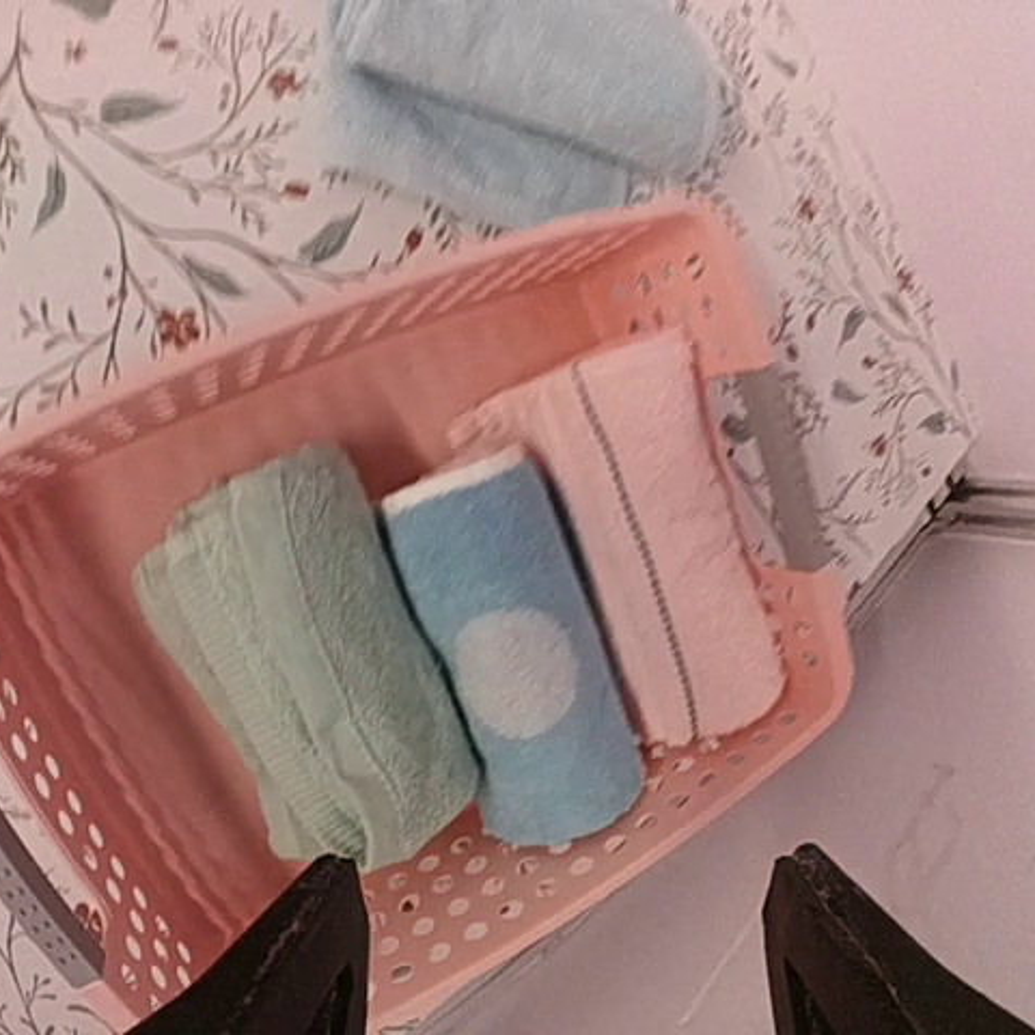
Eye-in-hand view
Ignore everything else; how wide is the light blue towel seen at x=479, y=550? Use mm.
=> about 52 mm
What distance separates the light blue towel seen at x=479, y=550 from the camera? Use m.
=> about 0.230 m
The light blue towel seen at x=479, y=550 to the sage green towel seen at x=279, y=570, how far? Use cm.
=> about 6.4 cm
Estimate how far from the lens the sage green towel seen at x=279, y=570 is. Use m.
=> about 0.196 m
